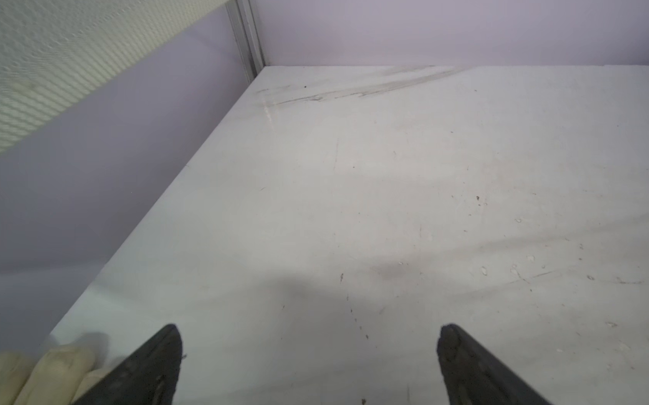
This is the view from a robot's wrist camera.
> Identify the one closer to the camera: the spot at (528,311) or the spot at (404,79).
spot at (528,311)
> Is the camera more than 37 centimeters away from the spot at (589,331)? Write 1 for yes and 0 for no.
0
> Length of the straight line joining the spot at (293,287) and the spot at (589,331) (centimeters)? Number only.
17.5
